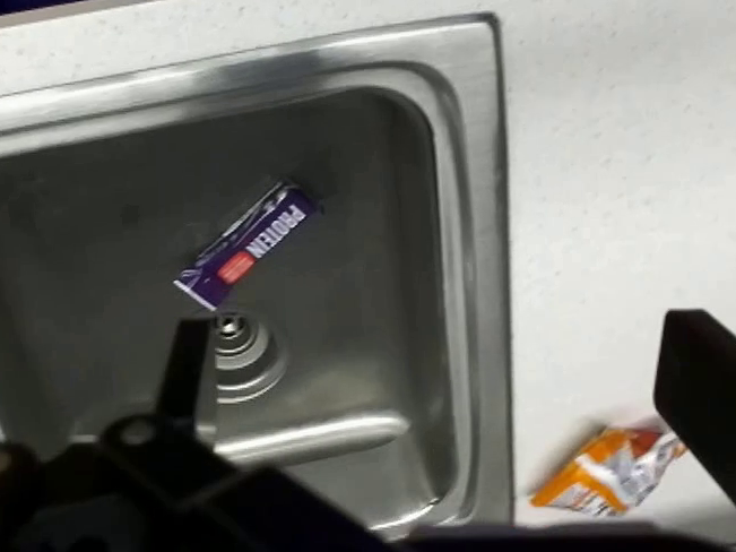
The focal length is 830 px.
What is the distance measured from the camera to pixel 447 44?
53.6 cm

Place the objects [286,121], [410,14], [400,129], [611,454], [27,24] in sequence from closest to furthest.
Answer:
[27,24], [410,14], [400,129], [286,121], [611,454]

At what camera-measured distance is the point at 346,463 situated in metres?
0.825

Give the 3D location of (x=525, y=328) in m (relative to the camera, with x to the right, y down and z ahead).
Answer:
(0.123, 0.042, 0.676)

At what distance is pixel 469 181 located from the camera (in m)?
0.591

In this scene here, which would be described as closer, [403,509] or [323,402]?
[403,509]

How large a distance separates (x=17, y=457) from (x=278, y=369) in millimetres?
707

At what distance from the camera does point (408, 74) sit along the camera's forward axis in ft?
1.792

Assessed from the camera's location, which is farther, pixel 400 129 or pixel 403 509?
pixel 403 509

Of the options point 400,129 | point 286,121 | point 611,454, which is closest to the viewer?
point 400,129

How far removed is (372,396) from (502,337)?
0.207 metres

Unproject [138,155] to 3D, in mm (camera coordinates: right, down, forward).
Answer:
(-189, -99, 660)

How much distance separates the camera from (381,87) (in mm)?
547

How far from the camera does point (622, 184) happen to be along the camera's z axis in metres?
0.623

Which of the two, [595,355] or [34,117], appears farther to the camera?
[595,355]

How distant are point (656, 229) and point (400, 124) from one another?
0.210 meters

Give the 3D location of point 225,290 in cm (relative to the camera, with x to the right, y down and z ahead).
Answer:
(-12.8, 1.3, 72.8)

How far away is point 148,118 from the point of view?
519 mm

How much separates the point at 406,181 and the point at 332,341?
0.218 metres

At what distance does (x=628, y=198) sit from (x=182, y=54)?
0.342 metres

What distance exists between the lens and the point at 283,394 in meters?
0.824

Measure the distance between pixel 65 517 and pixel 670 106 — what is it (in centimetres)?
57.2

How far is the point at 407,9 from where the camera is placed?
518 mm
